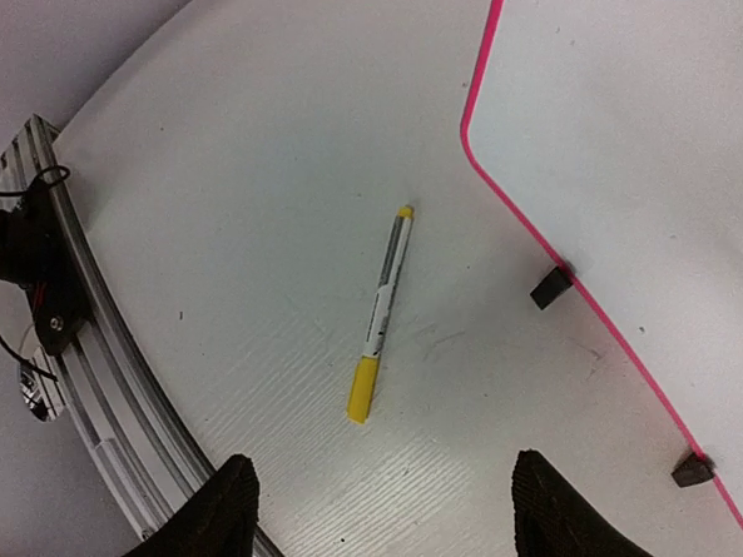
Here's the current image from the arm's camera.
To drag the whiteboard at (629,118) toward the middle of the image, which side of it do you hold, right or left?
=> Left.
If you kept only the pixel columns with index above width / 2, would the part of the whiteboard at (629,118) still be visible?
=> Yes.
